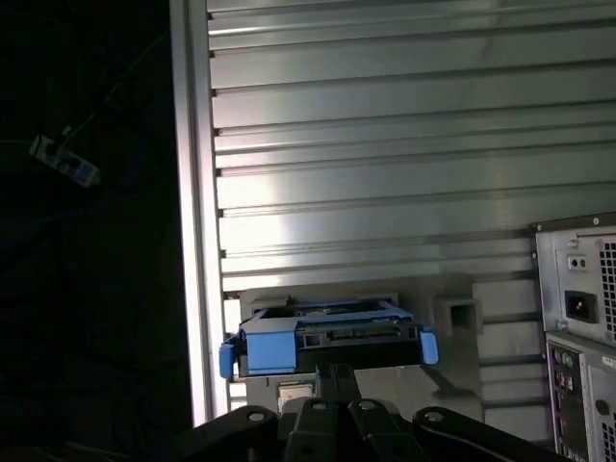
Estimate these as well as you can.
Taking depth into account, what's the distance between the spot at (519, 379) and the spot at (393, 262)?
A. 8 cm B. 2 cm C. 16 cm D. 4 cm
Answer: C
camera to the spot at (148, 220) distance pls
A. 76 cm B. 122 cm
Answer: B
What's the distance between the spot at (545, 18) and the spot at (561, 265)?
A. 24 cm B. 13 cm
Answer: A
How far does the spot at (561, 265) lie from the point of view of this shot?
A. 34 cm B. 63 cm
Answer: A
Could you estimate how far the spot at (393, 262) is from the camera?
A. 9 cm B. 18 cm C. 36 cm
Answer: C
Ranking the spot at (102, 243) and the spot at (519, 379) by distance from the camera, which comes out farther?
A. the spot at (102, 243) B. the spot at (519, 379)
Answer: A
Guess how far the spot at (243, 167) is from the lens.
A. 160 cm B. 18 cm C. 77 cm D. 37 cm
Answer: D
Is the spot at (545, 18) less than 73 cm from the camera?
A. No B. Yes
Answer: B
